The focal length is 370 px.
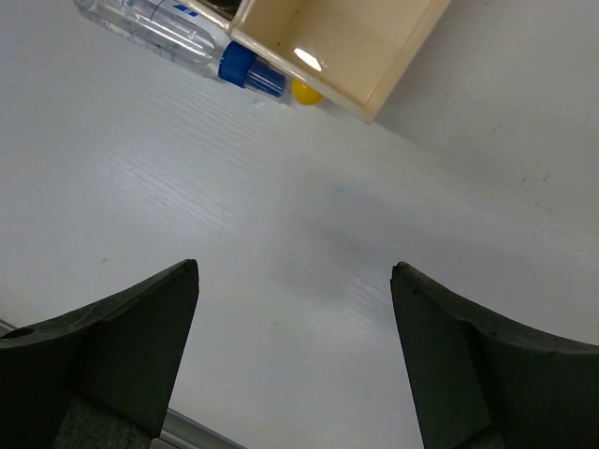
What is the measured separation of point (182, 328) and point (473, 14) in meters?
0.23

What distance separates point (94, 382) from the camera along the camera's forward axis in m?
0.08

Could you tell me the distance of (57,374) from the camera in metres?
0.07

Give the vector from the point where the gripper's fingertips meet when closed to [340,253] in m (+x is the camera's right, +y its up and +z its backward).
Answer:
(0.029, -0.004, -0.118)

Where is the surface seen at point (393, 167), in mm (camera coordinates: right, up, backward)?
(57, 36, -244)

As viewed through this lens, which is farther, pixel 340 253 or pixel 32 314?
pixel 32 314

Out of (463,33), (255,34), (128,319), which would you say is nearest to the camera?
(128,319)

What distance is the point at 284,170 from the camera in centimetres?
25.2

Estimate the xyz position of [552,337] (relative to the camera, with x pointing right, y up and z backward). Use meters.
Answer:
(0.050, -0.024, -0.075)

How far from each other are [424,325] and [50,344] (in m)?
0.09

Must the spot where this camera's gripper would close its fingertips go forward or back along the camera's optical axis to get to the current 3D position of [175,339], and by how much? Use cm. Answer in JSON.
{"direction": "back", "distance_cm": 2.4}

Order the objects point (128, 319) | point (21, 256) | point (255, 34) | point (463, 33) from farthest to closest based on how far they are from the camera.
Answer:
point (21, 256), point (463, 33), point (255, 34), point (128, 319)

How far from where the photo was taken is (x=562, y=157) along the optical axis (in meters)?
0.23

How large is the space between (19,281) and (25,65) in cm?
17.5

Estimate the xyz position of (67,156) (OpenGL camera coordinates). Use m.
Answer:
(-0.175, 0.048, -0.266)

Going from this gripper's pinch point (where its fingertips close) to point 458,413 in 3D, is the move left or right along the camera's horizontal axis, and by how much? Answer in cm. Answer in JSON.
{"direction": "right", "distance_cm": 4.0}

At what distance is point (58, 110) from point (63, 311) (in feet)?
0.55

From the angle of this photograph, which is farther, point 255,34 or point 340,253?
point 340,253

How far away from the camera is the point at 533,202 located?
241mm

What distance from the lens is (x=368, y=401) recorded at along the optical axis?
0.31 meters

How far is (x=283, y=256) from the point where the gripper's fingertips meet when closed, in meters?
0.12

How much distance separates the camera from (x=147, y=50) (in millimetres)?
237

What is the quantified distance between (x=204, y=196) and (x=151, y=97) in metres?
0.07

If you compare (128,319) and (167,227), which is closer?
(128,319)

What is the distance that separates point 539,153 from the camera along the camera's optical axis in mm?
231

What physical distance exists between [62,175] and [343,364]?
0.26 m

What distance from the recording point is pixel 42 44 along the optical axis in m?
0.24
